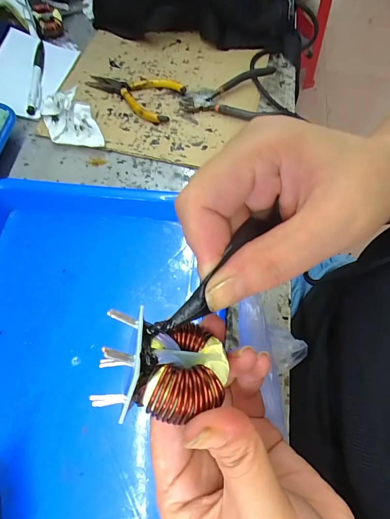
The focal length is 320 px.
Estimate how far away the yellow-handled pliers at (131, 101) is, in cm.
40.3
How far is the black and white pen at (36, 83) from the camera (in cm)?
41.0
